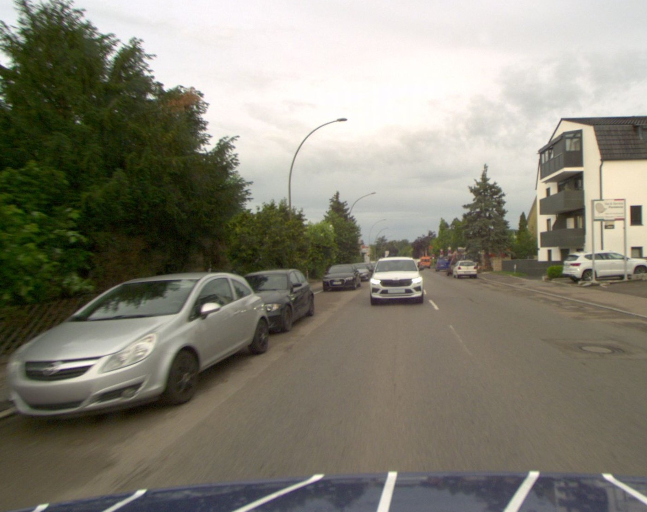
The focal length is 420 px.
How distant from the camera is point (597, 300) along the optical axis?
13.9 m

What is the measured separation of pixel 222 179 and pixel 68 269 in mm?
4050

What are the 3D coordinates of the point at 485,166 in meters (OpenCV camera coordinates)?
(19.54, -10.71, 47.50)

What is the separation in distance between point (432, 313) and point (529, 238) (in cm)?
3968

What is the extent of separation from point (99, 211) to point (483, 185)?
44.2 meters

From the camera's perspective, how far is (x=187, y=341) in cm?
527

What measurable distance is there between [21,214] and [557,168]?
32.3 meters

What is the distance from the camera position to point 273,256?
24.0 metres

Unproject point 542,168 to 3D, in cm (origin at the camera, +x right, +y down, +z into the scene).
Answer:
(1879, -747, 3311)

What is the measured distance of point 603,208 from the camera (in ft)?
59.4

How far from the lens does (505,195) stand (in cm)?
4643

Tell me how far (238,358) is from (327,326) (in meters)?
4.35

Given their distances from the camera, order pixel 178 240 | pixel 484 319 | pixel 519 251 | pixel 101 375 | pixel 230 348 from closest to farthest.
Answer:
pixel 101 375 → pixel 230 348 → pixel 484 319 → pixel 178 240 → pixel 519 251

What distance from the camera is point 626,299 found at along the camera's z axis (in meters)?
13.4

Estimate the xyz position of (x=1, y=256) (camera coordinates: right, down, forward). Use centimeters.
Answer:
(-552, 2, 849)

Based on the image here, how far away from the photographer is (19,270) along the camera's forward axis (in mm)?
7840

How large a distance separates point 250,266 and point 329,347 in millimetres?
16600

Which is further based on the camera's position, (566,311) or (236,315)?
(566,311)

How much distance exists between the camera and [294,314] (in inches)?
408

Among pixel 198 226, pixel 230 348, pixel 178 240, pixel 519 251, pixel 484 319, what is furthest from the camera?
pixel 519 251

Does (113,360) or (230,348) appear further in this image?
(230,348)

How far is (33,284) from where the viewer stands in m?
8.45

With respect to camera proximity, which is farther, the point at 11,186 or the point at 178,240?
the point at 178,240
